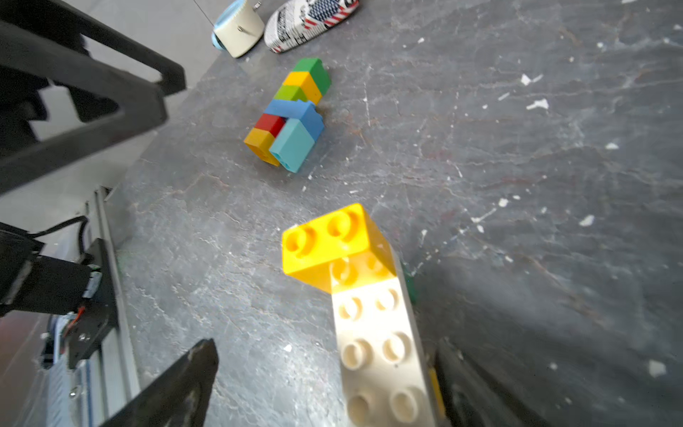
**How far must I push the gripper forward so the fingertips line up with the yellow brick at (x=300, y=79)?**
228 millimeters

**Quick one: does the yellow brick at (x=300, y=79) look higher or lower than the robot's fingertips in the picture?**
higher

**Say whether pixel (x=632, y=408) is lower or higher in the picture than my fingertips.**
lower

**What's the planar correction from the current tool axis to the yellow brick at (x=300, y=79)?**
left 34 millimeters, then up 94 millimeters

